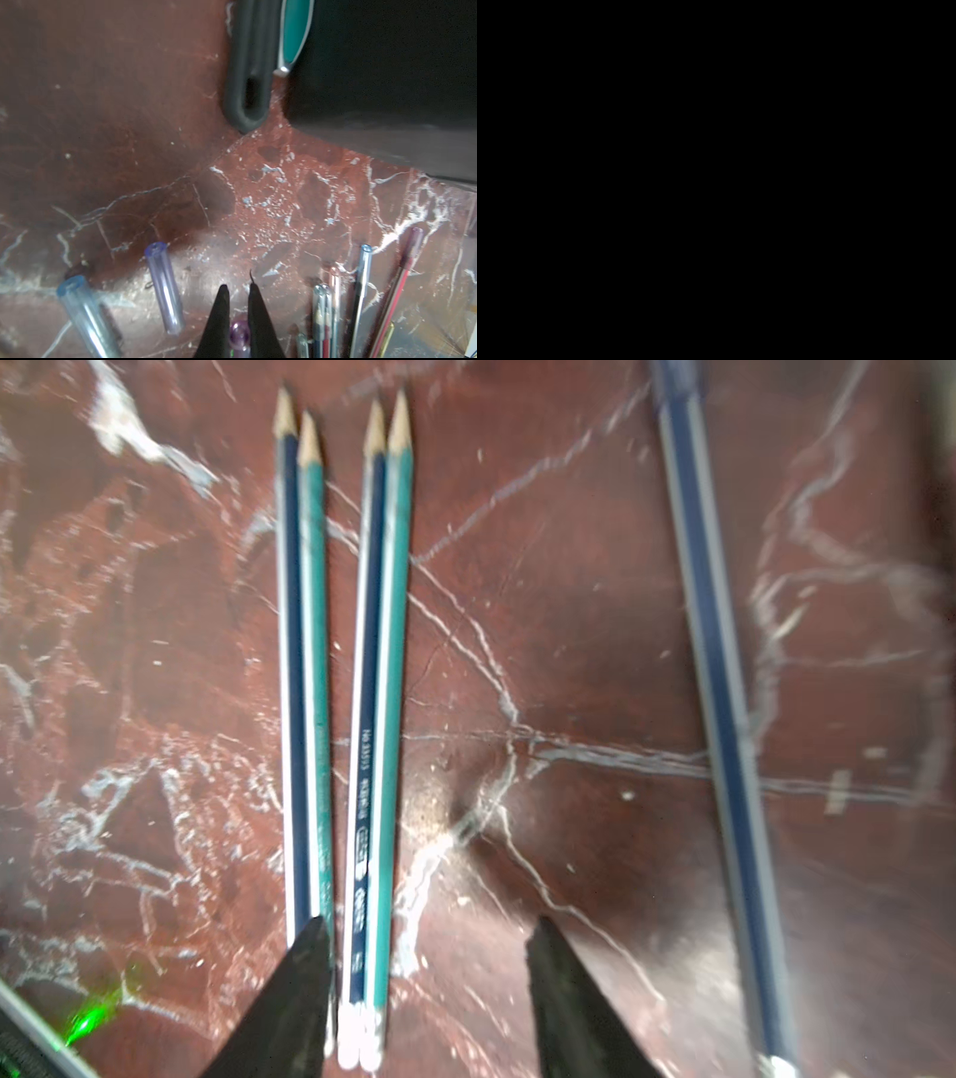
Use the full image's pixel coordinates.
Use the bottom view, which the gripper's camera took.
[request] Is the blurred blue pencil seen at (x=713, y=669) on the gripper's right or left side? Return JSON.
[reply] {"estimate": "right"}
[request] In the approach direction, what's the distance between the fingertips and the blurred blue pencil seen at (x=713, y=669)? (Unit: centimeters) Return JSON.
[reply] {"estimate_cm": 3.1}
